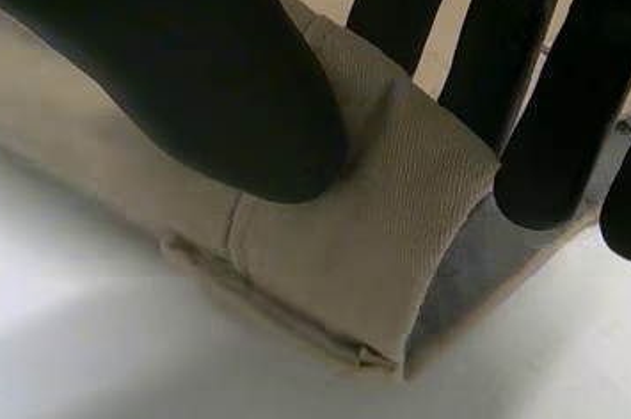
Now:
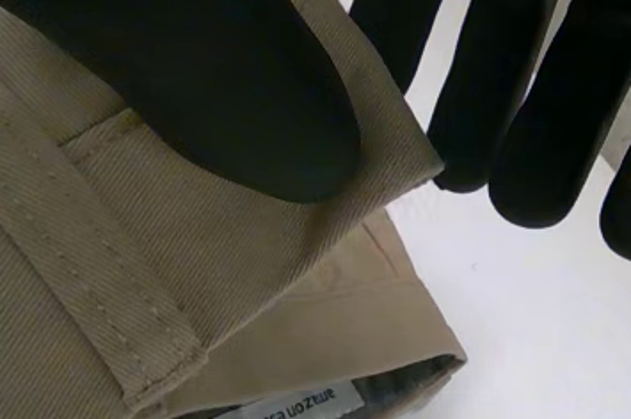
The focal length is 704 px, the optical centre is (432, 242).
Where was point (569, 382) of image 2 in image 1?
out of view
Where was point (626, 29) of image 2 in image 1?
on the gripper
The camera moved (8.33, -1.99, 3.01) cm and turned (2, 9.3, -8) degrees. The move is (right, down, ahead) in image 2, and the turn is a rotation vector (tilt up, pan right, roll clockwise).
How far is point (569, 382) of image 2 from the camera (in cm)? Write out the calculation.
Same point in image 1: out of view, so can't triangulate
Estimated depth: about 36.8 cm
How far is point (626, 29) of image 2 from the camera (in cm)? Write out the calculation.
Same point in image 1: it moves with the camera, so can't triangulate
Estimated depth: about 12.8 cm
